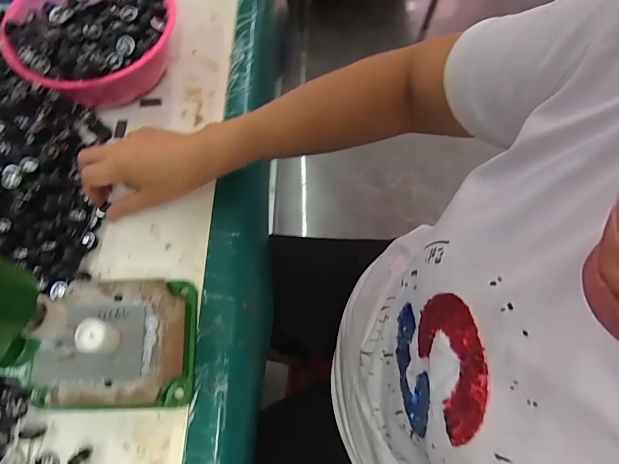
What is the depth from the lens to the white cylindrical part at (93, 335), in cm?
32.6
